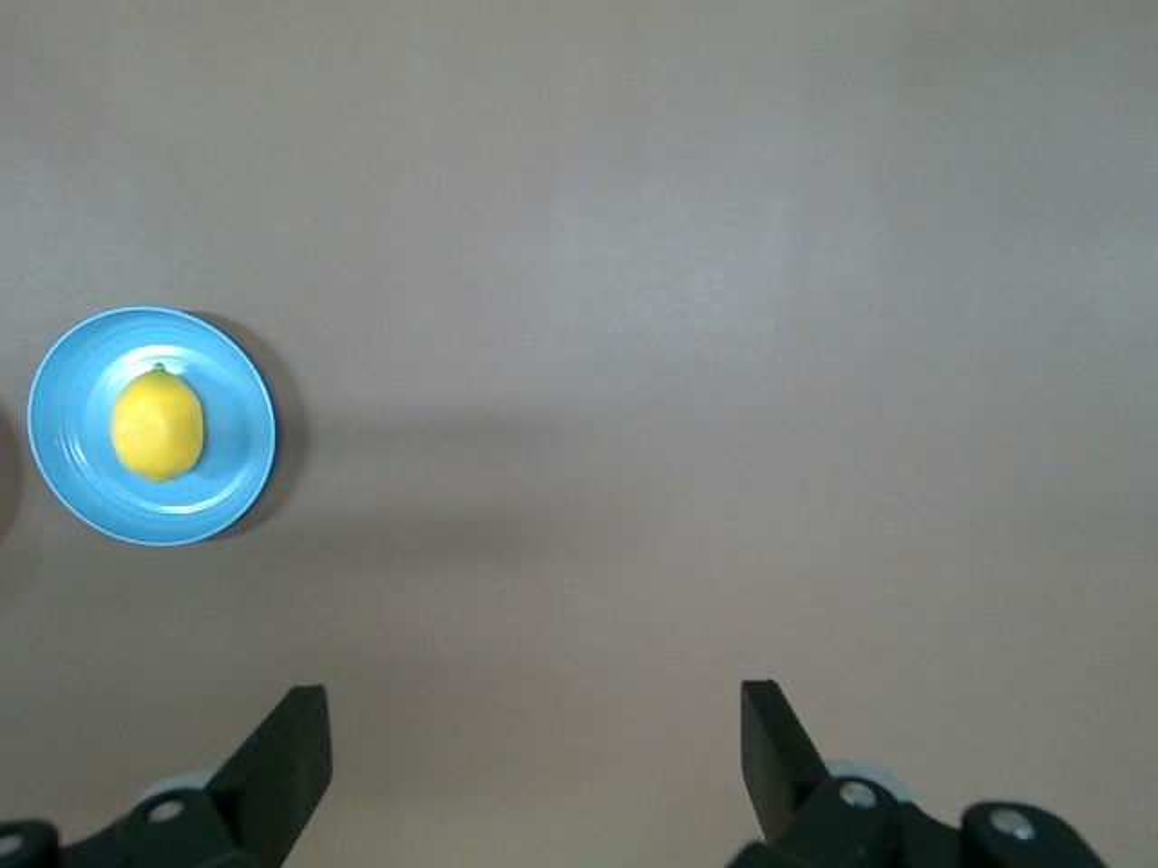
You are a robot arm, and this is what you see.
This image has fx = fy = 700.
[request] Quick one: is the lemon under 4.9 centimeters wide? Answer yes or no.
[reply] no
